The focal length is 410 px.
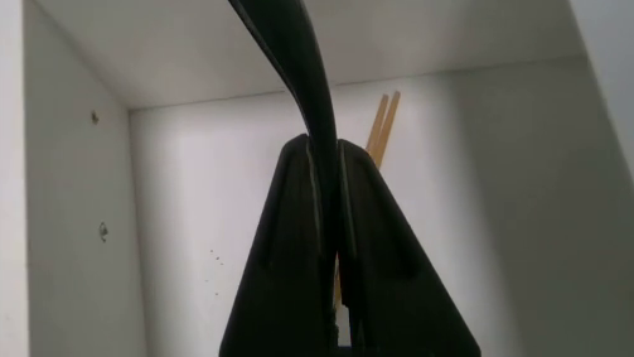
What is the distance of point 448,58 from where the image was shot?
279 mm

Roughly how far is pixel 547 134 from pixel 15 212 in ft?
1.096

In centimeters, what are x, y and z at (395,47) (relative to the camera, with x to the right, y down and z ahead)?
(4.7, -8.1, 25.1)

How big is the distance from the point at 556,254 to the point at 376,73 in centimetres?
17.9

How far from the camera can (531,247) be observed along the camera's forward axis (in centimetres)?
29.7

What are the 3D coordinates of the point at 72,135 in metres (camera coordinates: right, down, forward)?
(-0.116, -0.020, 0.186)

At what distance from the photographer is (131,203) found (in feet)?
0.857

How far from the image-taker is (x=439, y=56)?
0.895 ft

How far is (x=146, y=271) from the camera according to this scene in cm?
26.3

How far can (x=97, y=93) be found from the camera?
0.725 ft

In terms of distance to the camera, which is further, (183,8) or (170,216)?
(170,216)

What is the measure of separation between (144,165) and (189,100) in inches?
2.14

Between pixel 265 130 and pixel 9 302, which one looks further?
pixel 265 130

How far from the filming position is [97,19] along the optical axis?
17.8 cm

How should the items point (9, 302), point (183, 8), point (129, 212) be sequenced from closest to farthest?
point (9, 302) → point (183, 8) → point (129, 212)

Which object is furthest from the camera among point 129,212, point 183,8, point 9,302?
point 129,212

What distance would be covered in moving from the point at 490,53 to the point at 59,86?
0.855 feet

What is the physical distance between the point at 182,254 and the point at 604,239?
295 millimetres

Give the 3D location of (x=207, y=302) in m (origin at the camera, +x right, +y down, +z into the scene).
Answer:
(-0.071, 0.079, 0.262)

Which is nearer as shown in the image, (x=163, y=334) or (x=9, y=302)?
(x=9, y=302)

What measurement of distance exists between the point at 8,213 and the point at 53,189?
2.4 centimetres

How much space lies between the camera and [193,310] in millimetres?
261

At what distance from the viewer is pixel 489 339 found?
282 millimetres
